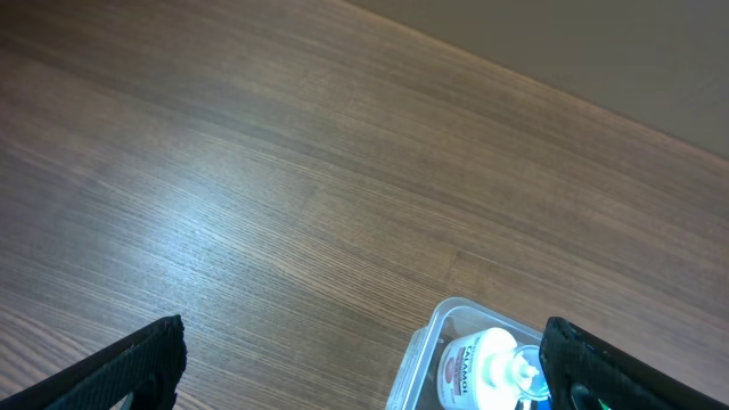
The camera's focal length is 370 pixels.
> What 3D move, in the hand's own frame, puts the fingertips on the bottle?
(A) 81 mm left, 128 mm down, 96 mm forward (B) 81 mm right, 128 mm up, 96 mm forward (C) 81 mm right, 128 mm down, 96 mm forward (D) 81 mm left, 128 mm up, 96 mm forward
C
